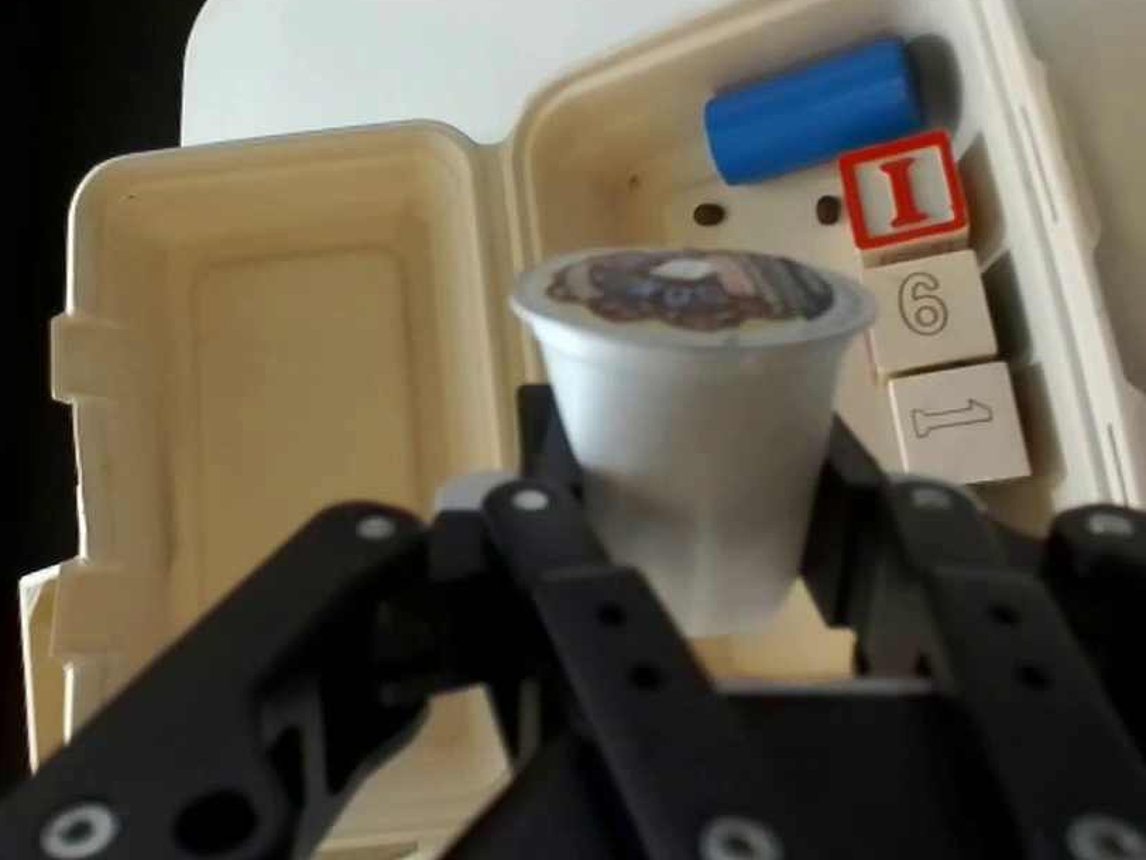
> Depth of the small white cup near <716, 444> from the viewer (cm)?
13.2 cm
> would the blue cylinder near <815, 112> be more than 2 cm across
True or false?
true
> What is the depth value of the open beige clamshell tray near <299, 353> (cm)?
37.2 cm
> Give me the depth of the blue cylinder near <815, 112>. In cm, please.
31.3 cm
